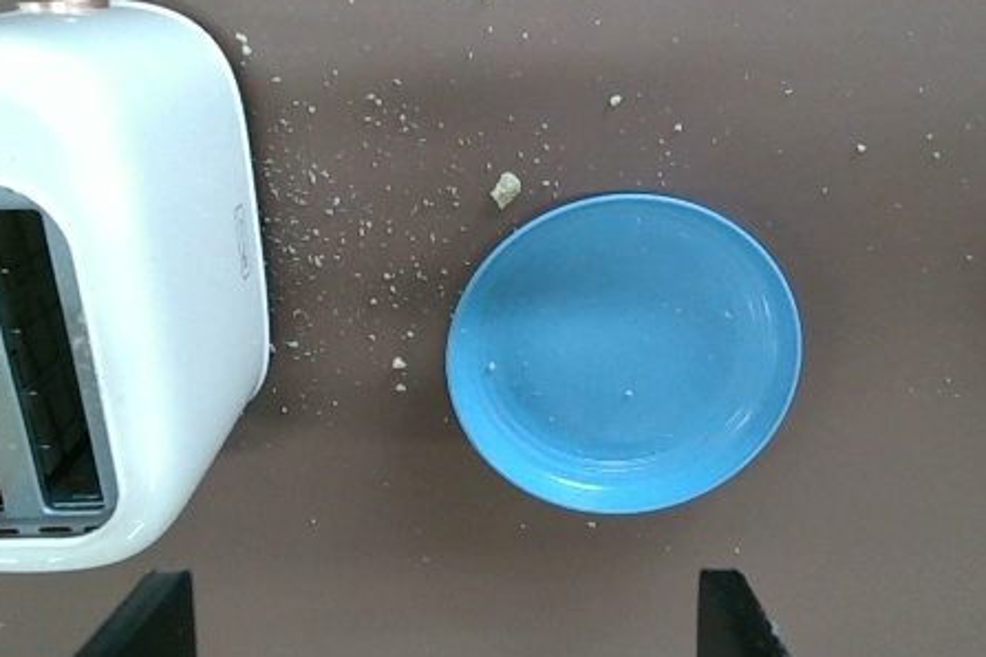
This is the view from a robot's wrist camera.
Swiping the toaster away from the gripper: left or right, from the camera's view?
left

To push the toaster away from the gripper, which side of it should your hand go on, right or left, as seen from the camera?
right

